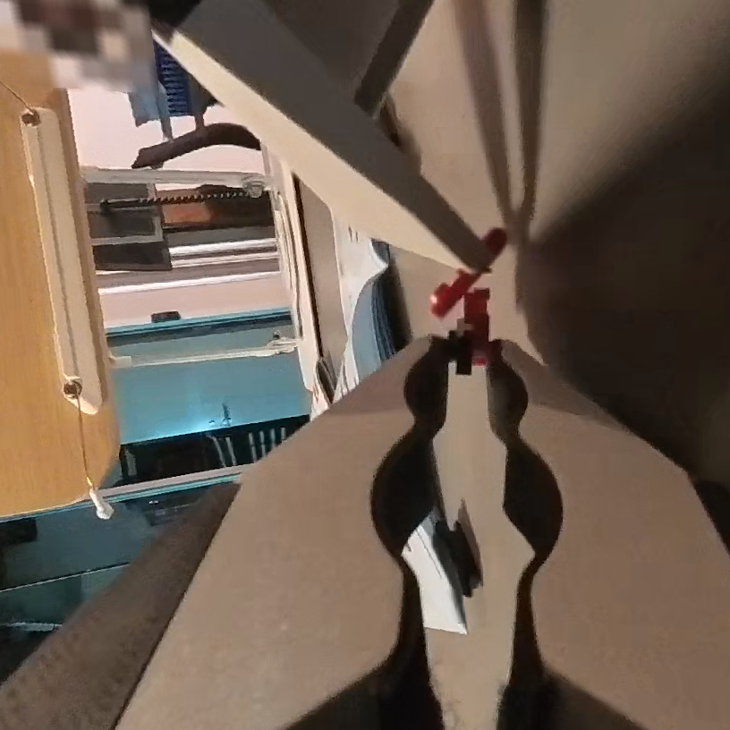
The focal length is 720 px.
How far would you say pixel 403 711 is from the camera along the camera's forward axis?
0.07m

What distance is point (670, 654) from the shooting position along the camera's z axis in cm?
6.7

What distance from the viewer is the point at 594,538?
3.25 inches

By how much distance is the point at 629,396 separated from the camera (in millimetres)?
113

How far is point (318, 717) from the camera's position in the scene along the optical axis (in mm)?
65
